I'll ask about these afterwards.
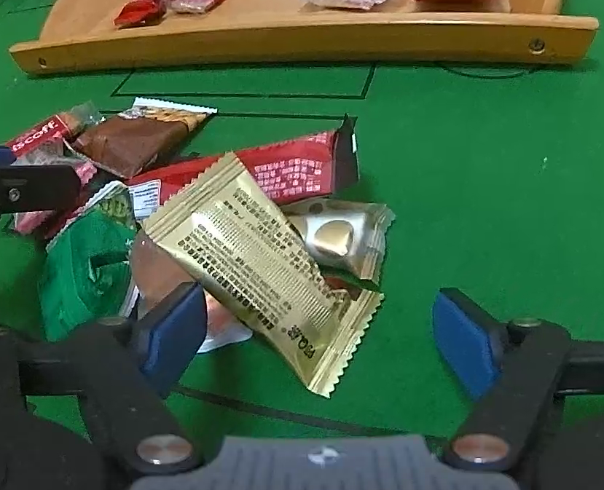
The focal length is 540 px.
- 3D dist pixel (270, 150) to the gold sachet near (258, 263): 5.4 cm.
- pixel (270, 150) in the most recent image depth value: 20.2 cm.
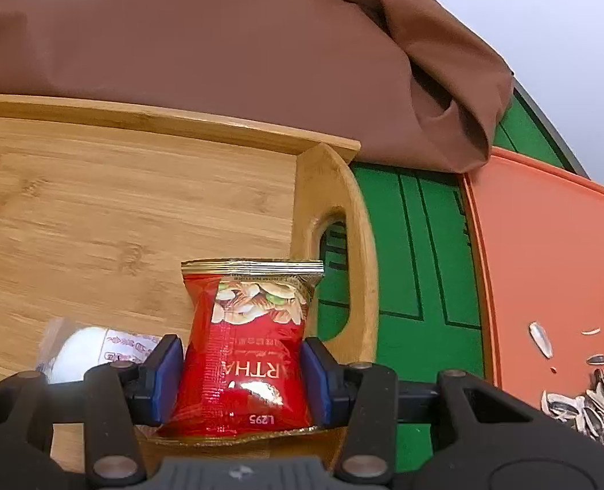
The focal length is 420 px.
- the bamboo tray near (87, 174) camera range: 24.5 cm.
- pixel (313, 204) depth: 25.2 cm.
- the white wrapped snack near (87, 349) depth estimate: 15.0 cm.
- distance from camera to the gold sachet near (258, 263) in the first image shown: 16.6 cm.
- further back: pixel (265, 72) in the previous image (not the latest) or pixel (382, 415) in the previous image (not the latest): Pixel (265, 72) in the previous image (not the latest).
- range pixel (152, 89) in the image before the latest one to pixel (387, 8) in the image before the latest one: 14.7 cm.
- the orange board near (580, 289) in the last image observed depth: 27.8 cm.
